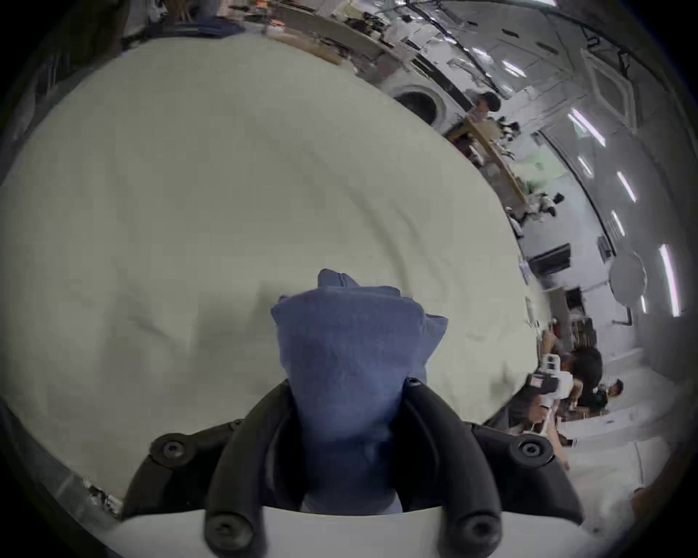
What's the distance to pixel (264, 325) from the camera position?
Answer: Roughly 16 cm.
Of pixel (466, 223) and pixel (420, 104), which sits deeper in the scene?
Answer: Probably pixel (420, 104).
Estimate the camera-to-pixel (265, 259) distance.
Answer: Depth: 18 cm.
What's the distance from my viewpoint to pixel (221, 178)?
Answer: Approximately 18 cm.
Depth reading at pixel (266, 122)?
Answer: Maybe 23 cm.
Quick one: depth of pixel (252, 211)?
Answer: 19 cm, roughly.
